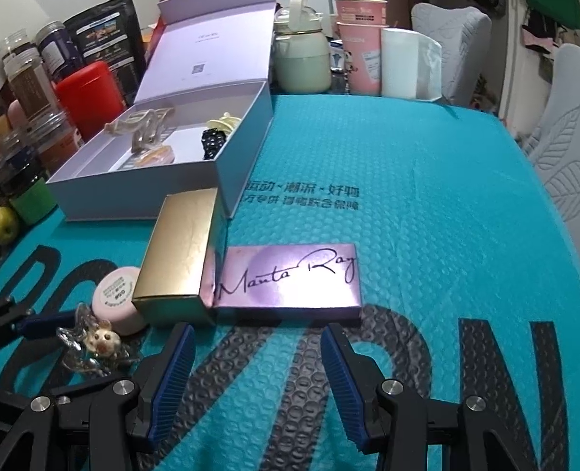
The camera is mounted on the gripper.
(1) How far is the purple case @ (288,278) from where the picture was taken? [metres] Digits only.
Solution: 0.181
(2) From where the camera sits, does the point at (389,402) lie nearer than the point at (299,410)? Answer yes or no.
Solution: Yes.
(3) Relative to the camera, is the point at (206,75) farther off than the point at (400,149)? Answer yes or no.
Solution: Yes.
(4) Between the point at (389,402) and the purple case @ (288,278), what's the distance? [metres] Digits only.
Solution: 0.115
